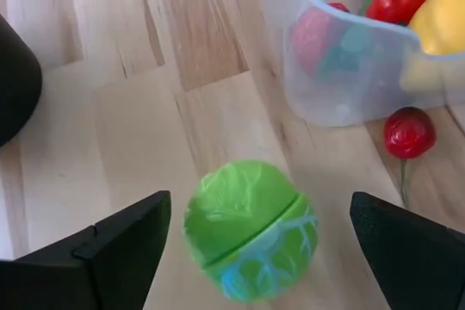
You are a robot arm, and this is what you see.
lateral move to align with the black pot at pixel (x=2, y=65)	left 12.4cm
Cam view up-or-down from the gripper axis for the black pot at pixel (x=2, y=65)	up
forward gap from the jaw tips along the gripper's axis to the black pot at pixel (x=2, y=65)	4.1cm
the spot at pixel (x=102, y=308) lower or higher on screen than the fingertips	lower
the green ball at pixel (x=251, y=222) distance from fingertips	1.9cm
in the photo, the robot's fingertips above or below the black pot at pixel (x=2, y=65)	below
